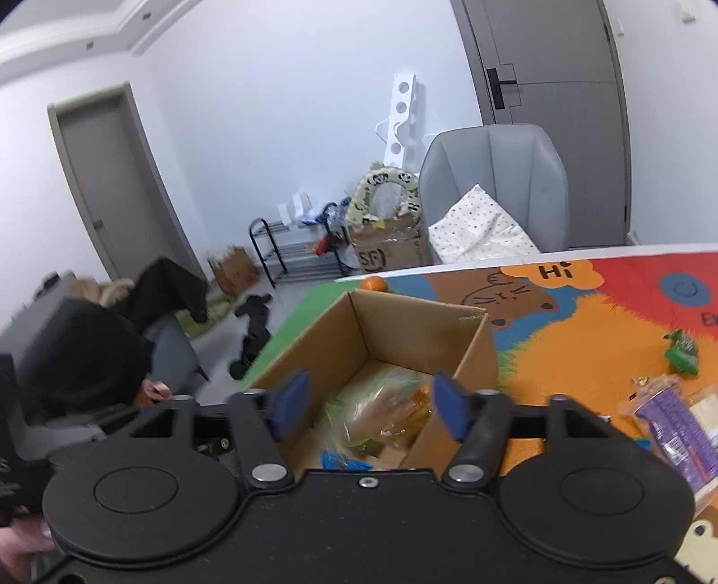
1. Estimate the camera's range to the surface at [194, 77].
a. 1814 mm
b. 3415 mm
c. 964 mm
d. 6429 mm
a.
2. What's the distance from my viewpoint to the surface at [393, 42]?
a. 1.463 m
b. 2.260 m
a.
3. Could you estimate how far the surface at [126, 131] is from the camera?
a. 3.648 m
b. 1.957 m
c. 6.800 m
b.
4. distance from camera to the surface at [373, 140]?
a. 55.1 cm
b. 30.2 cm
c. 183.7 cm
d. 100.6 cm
c.
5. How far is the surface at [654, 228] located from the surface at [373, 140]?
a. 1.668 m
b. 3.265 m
a.
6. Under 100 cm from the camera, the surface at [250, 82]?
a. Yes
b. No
b.
